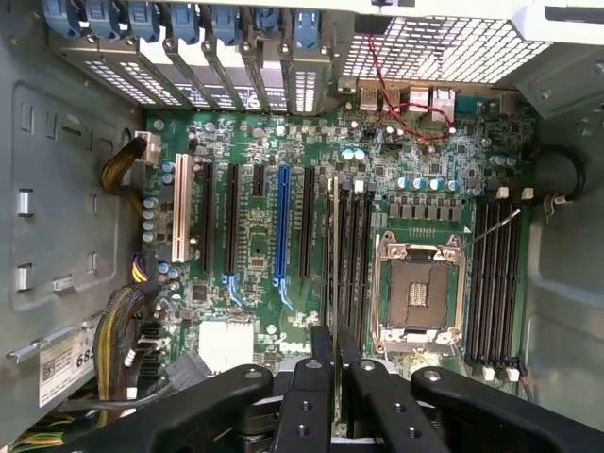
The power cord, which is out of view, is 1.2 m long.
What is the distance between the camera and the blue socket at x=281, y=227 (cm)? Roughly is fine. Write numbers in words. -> Thirty centimetres.
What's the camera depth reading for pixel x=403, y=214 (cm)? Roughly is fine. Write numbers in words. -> Thirty centimetres.
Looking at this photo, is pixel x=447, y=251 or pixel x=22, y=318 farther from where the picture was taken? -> Pixel x=447, y=251.
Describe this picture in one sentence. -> A black robot gripper reaches into an open computer case, over a green circuit board with rows of slots, a metal-framed processor socket and bundles of cables.
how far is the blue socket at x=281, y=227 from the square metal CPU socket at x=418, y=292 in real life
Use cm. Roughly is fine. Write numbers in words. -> Thirteen centimetres.
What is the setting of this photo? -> Inside an open computer case
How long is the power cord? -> 1.2 m
